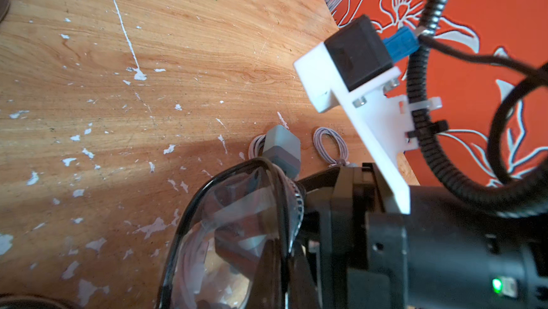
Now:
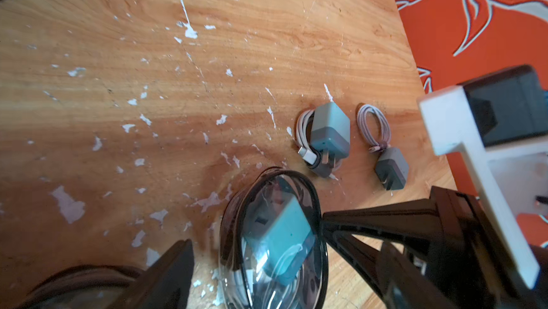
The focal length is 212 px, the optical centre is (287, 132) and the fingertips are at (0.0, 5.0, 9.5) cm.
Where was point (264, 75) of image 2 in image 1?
[214, 107]
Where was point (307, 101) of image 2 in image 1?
[260, 128]
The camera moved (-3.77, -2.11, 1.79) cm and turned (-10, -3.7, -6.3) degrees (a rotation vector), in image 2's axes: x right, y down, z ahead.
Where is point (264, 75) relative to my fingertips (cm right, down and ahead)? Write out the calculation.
Match in image 1: (214, 107)
Lens distortion: small
Without the rotation = (214, 107) rotated by (10, 3.7, 6.3) degrees = (232, 62)
Parallax in x = 232 - 264 = -32 px
Pixels from centre = 232 - 287 = -55 px
Depth = (focal length * move right - pixels from centre * move ahead) / parallax = (212 * (-3.77) - (-55) * 1.79) / (-32) = (-799.24 - (-98.45)) / (-32) = -700.79 / (-32) = 21.9 cm
Right of the camera ~ -2.4 cm
Down from the camera ~ -5.4 cm
From the fingertips = (right, down, depth) - fingertips = (-2.4, -5.4, 21.9) - (0.0, 5.0, 9.5) = (-2.4, -10.4, 12.4) cm
Between the fingers? no
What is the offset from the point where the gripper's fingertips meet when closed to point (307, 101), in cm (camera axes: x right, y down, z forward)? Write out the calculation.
Match in image 1: (260, 128)
Lens distortion: small
Without the rotation = (260, 128) rotated by (10, 3.7, 6.3) degrees = (276, 88)
Parallax in x = 276 - 307 = -31 px
Pixels from centre = 276 - 287 = -11 px
Depth = (focal length * move right - pixels from centre * move ahead) / parallax = (212 * (-3.77) - (-11) * 1.79) / (-31) = (-799.24 - (-19.69)) / (-31) = -779.55 / (-31) = 25.1 cm
Right of the camera ~ 2.3 cm
Down from the camera ~ -3.3 cm
From the fingertips = (right, down, depth) - fingertips = (2.3, -3.3, 25.1) - (0.0, 5.0, 9.5) = (2.3, -8.3, 15.6) cm
Between the fingers? no
